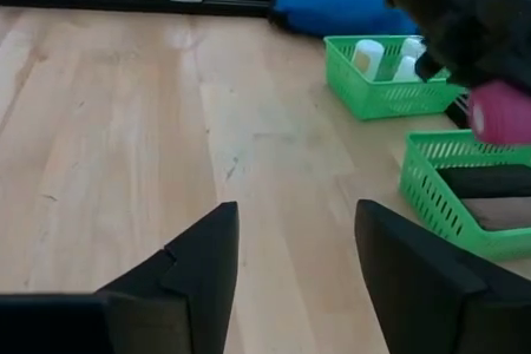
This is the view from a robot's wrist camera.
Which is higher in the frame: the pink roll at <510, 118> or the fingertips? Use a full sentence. The pink roll at <510, 118> is higher in the frame.
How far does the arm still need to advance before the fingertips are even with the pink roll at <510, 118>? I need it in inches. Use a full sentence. The axial distance from the jaws to the pink roll at <510, 118> is 5.5 in.
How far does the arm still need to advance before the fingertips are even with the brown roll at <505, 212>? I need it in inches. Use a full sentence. The axial distance from the jaws to the brown roll at <505, 212> is 6.9 in.
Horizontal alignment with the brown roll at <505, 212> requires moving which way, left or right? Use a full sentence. Relative to the gripper, the brown roll at <505, 212> is on the right.
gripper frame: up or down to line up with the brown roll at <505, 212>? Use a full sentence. In the gripper's frame, pointing straight at the brown roll at <505, 212> requires the gripper to move down.
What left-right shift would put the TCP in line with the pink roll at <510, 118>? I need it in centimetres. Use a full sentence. The TCP must translate sideways to align with the pink roll at <510, 118>, by 15.0 cm right.
